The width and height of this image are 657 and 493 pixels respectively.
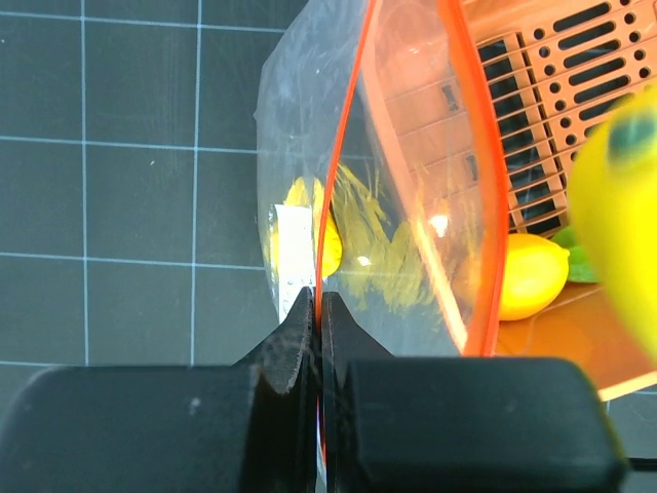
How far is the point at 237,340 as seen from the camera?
392 mm

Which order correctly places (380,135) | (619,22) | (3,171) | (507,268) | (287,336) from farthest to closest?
1. (3,171)
2. (619,22)
3. (507,268)
4. (380,135)
5. (287,336)

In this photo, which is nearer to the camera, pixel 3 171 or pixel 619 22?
pixel 619 22

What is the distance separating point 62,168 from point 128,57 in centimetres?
11.9

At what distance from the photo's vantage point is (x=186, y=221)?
1.234 feet

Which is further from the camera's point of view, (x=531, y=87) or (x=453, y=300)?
(x=531, y=87)

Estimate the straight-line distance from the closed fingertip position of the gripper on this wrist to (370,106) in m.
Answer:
0.073

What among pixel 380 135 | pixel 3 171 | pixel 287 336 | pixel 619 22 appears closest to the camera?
pixel 287 336

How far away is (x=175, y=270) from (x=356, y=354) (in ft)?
1.097

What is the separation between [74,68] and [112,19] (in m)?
0.056

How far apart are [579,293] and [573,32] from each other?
0.223 meters

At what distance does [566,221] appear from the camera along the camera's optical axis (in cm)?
36.2

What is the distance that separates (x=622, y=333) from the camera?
0.276m

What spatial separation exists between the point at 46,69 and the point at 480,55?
0.387m

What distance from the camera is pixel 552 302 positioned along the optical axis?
330 millimetres

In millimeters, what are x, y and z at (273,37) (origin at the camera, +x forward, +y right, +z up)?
(356, -50, 188)

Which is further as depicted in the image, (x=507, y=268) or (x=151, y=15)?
(x=151, y=15)

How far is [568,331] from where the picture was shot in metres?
0.298

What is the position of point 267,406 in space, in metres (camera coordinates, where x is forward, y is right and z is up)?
(0.040, -0.006, -0.016)

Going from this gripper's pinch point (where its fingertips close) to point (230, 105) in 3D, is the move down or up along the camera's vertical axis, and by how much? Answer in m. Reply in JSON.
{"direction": "up", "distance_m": 0.148}

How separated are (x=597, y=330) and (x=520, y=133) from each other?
0.177m

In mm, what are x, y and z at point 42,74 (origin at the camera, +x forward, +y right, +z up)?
(358, -258, 157)

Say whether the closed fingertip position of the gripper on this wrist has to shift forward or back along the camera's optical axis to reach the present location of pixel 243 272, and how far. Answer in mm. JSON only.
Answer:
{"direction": "forward", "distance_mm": 234}

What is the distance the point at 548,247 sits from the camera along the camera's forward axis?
0.304 meters

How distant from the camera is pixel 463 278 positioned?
0.162m

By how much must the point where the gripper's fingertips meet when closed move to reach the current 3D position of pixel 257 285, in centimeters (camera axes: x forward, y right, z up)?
(23.6, -6.6, -1.6)

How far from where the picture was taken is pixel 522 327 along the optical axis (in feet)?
1.023
